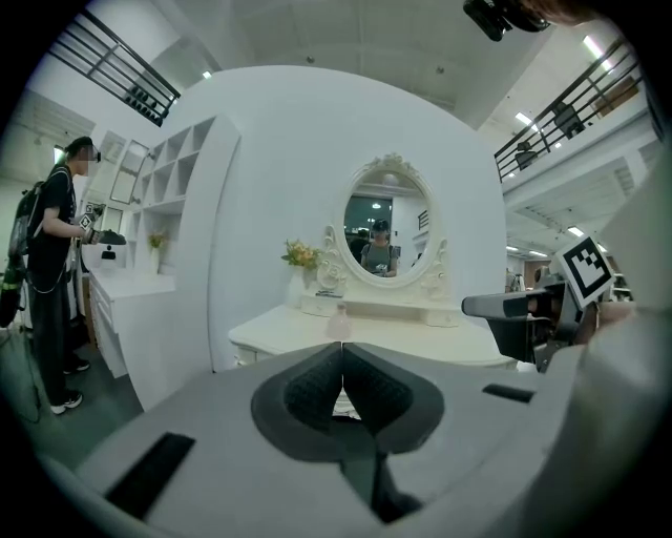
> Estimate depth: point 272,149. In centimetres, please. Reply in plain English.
Seen from the camera, point 272,149 lies at a depth of 83.3 centimetres.
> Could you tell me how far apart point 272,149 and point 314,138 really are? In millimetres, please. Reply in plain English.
The actual distance between point 272,149 and point 314,138 is close to 279 millimetres.
